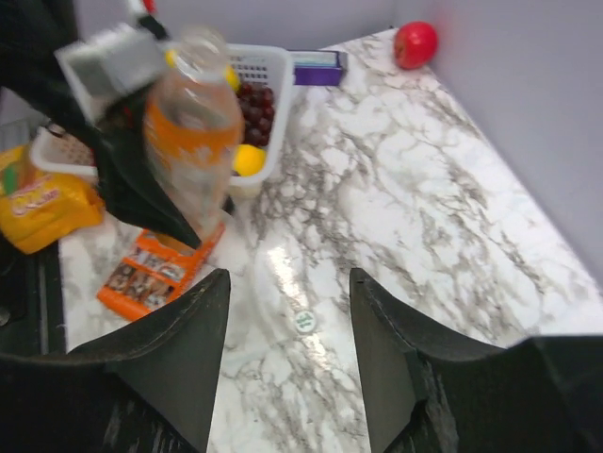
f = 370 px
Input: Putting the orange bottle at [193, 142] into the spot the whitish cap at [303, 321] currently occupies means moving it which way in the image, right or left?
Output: Right
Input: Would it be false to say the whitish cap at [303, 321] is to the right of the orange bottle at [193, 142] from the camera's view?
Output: No
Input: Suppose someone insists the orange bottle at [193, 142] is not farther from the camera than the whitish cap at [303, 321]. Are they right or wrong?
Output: Right
